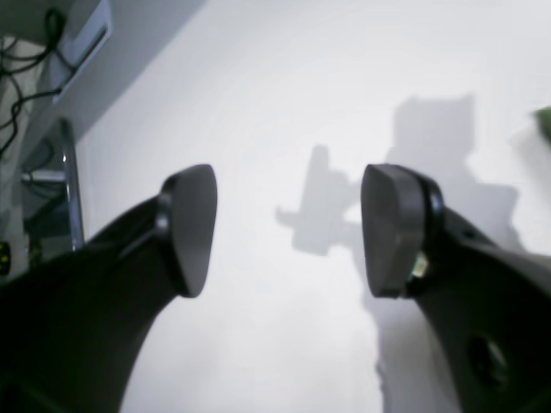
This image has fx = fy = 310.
> Say which is nearer to the lens: the surface at <528, 27> or the surface at <147, 163>.
The surface at <528, 27>.
> Say which is nearer to the lens: the surface at <34, 20> or the surface at <182, 46>.
The surface at <182, 46>.
> Say which is nearer to the lens: the surface at <51, 39> or the surface at <390, 61>.
The surface at <390, 61>.
> distance from camera to the surface at <295, 153> (centimeters)?
About 24.5 cm.
> What's the 3D distance the surface at <528, 27> to the surface at <295, 153> (centimeters)?
About 15.7 cm.
> What distance separates the surface at <182, 46> from the surface at <51, 39> (centimeters)?
About 38.2 cm.
